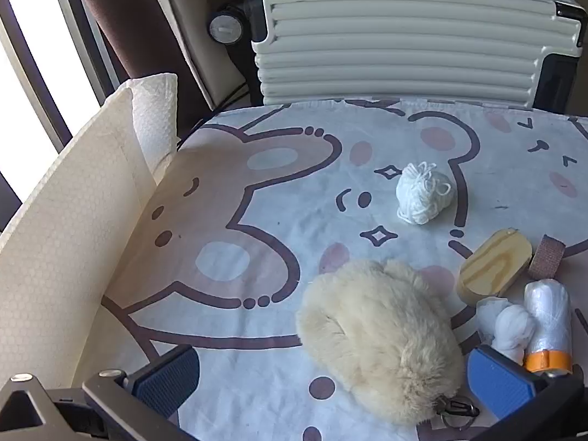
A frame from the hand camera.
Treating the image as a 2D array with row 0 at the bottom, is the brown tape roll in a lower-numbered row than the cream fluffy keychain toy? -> no
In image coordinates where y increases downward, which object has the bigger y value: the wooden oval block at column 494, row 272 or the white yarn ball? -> the wooden oval block
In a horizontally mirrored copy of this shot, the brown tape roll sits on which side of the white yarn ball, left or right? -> left
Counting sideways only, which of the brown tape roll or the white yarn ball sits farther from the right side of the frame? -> the white yarn ball
